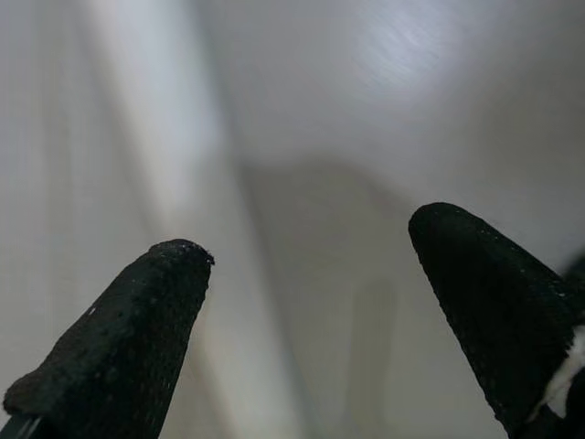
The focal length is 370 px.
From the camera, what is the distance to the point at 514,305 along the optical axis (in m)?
0.065

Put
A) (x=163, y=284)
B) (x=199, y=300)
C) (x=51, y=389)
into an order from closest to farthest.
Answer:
(x=51, y=389) → (x=163, y=284) → (x=199, y=300)

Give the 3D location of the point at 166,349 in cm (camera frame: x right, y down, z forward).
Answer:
(-2.6, 2.5, 7.4)

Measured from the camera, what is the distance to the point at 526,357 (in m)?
0.063

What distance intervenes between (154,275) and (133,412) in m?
0.025

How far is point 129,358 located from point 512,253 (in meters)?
0.071

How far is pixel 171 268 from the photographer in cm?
8.1

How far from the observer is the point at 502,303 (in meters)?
0.068

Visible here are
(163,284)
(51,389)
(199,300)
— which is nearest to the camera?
(51,389)

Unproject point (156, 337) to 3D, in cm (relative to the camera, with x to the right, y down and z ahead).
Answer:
(-2.7, 2.2, 7.0)

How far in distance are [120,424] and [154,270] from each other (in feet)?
0.092

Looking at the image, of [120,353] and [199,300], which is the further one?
[199,300]

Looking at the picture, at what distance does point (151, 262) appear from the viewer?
0.080m

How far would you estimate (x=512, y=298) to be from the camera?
6.6cm

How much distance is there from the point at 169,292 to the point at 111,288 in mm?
11

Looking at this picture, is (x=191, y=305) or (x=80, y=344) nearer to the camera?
(x=80, y=344)

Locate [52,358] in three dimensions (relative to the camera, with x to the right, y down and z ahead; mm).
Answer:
(-39, 21, 59)

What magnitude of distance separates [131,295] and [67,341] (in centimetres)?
1.2

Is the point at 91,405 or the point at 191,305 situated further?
the point at 191,305

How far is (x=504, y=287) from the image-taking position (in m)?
0.068

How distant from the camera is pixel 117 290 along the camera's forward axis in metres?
0.071

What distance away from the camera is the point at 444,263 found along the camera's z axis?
0.087m

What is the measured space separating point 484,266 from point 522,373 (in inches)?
0.77
